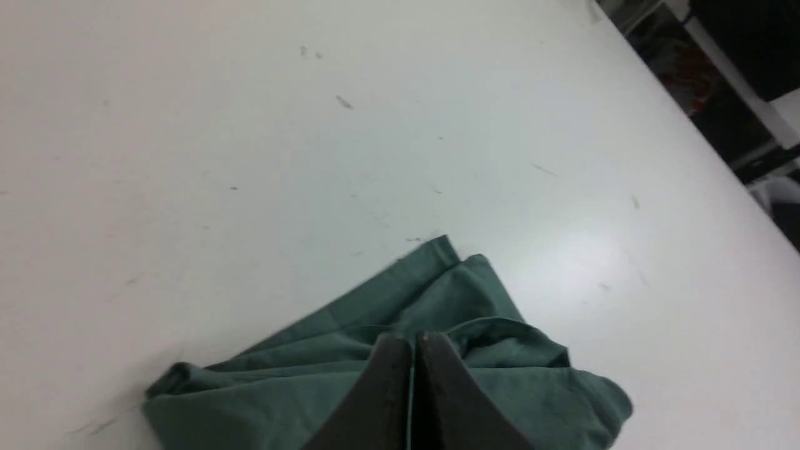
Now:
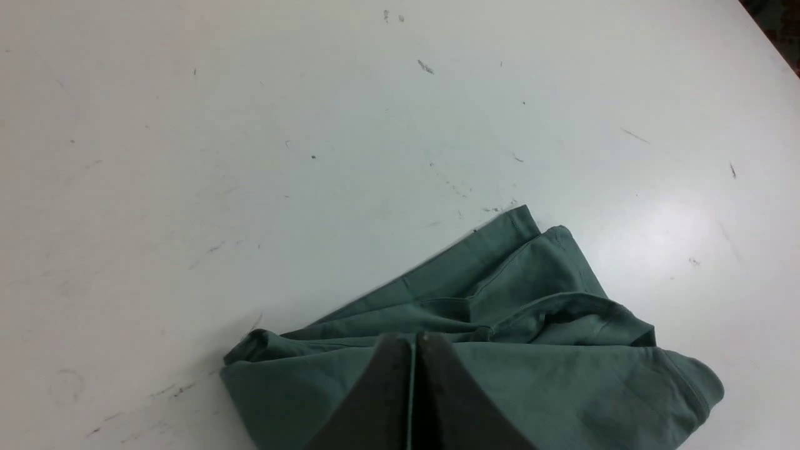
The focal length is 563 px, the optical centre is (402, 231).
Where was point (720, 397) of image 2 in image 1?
[630, 414]
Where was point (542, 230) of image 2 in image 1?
[462, 258]
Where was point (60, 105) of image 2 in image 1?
out of view
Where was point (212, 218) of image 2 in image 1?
[132, 250]
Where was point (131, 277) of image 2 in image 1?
[43, 312]
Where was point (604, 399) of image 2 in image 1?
[522, 418]
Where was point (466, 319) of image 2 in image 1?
hidden
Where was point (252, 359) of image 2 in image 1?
[175, 392]
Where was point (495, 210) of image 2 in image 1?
[417, 240]
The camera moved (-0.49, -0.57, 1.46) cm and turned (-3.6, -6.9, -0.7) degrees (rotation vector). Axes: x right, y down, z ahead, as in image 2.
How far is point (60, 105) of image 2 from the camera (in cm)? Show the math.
In image 1: out of view, so can't triangulate
Depth by eye: about 44.0 cm
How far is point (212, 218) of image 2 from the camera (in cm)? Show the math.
In image 1: (132, 250)
Lens distortion: small
With the camera's turn undone = (132, 250) rotated by (3.6, 6.9, 0.7) degrees = (211, 212)
Disparity in y = 212 - 218 = -6 px, too small to triangulate
Depth by eye: about 44.9 cm
